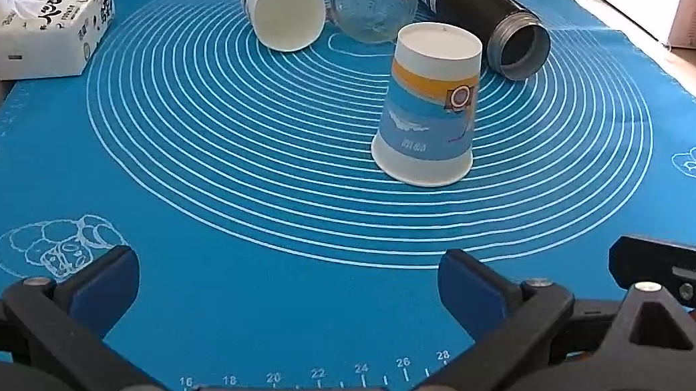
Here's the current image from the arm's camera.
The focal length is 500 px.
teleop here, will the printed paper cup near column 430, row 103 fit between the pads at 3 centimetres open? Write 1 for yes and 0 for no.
0
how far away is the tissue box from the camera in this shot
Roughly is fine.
39 centimetres
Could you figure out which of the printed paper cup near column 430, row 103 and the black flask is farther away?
the black flask
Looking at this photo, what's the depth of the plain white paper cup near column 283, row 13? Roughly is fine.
43 centimetres
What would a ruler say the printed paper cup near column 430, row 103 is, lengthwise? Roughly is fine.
10 centimetres
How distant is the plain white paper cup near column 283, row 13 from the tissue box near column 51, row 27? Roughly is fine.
20 centimetres
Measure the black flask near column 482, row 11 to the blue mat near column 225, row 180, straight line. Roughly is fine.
27 centimetres
